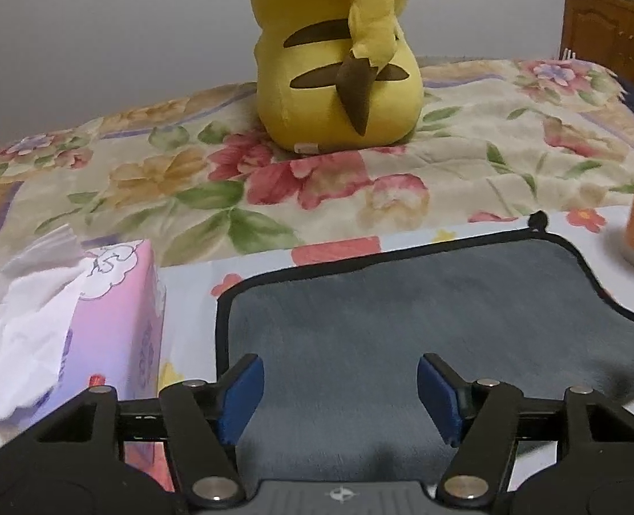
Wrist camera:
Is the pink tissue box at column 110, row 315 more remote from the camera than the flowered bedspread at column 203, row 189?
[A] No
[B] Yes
A
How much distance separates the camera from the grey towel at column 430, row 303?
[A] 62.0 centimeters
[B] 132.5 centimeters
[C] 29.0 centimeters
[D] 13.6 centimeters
C
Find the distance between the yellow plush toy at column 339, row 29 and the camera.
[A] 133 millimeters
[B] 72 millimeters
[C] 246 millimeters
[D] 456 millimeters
D
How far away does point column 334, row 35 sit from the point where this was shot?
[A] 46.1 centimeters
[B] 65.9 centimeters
A
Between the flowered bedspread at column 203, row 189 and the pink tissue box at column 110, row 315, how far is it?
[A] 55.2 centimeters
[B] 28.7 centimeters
B
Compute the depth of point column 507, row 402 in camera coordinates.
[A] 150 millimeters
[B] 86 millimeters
B
